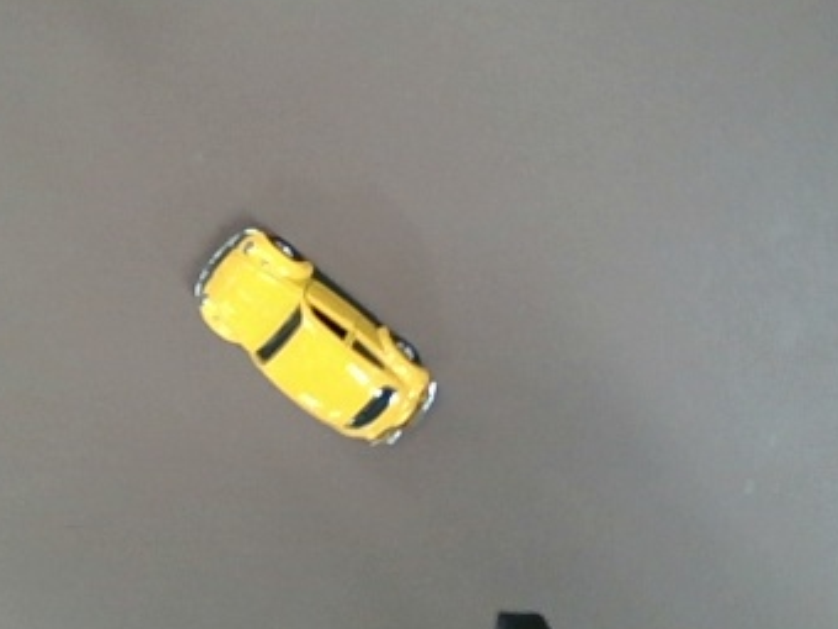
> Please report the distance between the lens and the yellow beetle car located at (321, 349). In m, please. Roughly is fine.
0.39
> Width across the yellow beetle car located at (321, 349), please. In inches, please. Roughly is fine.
2
